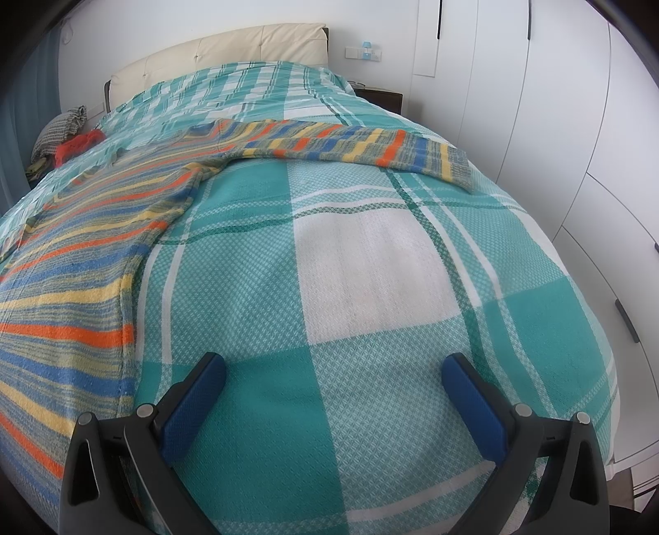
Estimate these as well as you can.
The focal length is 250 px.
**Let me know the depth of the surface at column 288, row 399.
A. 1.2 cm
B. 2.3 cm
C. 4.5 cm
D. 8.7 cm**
D

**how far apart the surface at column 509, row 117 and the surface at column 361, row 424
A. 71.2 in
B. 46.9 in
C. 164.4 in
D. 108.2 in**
B

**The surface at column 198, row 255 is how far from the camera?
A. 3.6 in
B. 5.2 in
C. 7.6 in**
B

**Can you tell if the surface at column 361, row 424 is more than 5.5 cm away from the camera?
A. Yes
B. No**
A

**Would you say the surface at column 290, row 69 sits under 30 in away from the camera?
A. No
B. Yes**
A

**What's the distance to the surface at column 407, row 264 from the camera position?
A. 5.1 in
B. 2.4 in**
A

